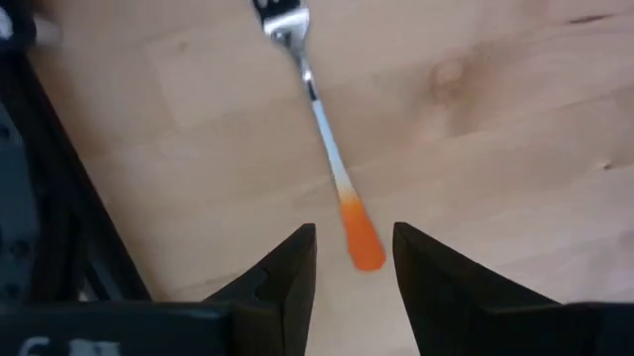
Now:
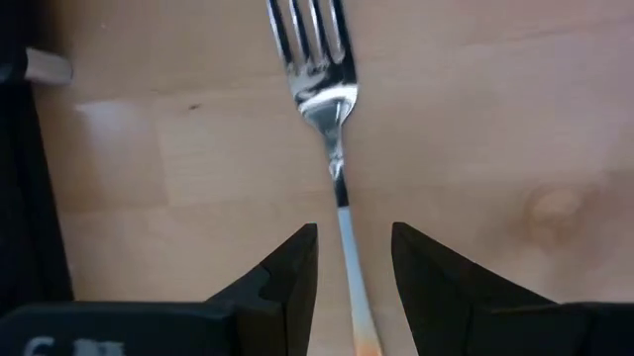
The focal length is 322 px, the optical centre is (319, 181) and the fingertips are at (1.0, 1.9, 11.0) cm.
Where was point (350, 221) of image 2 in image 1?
[322, 109]
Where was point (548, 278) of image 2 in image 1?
[449, 124]
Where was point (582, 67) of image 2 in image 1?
out of view
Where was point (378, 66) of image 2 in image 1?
out of view
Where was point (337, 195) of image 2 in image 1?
[309, 93]
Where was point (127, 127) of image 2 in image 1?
[123, 72]
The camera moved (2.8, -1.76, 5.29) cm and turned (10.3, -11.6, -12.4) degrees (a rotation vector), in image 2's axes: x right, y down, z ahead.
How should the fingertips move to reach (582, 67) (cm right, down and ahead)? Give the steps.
Match in image 1: out of view, so can't triangulate
Estimated depth ≈ 10.2 cm
Right of the camera ≈ 8.5 cm
Down from the camera ≈ -3.7 cm
From the fingertips = (right, down, depth) - fingertips = (8.5, -3.7, 10.2) - (1.0, 1.9, 11.0) = (7.5, -5.6, -0.8) cm
Between the fingers? no
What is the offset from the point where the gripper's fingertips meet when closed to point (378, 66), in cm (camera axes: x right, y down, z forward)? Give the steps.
Match in image 1: out of view, so can't triangulate
Estimated depth ≈ 11.4 cm
Right of the camera = (x - centre x) · depth / focal length = (378 - 319) · 11.4 / 322 = 2.1 cm
Down from the camera = (y - centre y) · depth / focal length = (66 - 181) · 11.4 / 322 = -4.1 cm
From the fingertips = (right, down, depth) - fingertips = (2.1, -4.1, 11.4) - (1.0, 1.9, 11.0) = (1.1, -6.0, 0.4) cm
Between the fingers? no
